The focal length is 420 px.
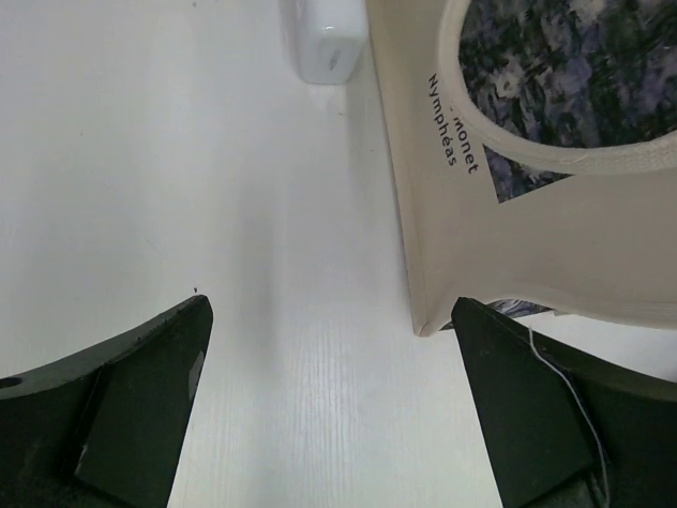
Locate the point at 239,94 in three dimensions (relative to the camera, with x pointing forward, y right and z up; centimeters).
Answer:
(36.5, -8.7, 13.9)

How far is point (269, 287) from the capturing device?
34.4 centimetres

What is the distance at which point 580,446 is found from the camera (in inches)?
2.96

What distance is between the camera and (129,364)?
9.1 centimetres

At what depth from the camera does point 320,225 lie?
14.33 inches

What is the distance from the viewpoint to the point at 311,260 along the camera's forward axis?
356 mm

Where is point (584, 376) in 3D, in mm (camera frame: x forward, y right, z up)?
(80, 48, -24)

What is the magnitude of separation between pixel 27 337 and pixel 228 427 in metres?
0.158

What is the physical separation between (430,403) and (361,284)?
0.392 ft

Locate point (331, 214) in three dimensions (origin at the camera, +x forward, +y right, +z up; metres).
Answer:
(0.368, -0.006, 0.034)

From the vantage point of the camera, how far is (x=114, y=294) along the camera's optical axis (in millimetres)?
315

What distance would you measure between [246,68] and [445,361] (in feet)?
1.036

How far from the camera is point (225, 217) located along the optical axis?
0.345m

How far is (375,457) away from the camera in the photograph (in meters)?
0.342

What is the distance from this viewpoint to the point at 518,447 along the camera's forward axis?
0.329 ft

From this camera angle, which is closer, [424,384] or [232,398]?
[232,398]

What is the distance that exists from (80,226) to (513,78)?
0.333 m

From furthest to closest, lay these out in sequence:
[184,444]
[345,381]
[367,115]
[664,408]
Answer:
[367,115] > [345,381] > [184,444] > [664,408]

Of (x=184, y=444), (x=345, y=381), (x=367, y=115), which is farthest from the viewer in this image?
(x=367, y=115)

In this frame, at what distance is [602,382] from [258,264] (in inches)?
11.53

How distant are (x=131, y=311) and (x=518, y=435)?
29.5 cm

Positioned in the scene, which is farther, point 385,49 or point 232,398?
point 385,49

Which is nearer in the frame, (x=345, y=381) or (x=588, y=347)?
(x=345, y=381)
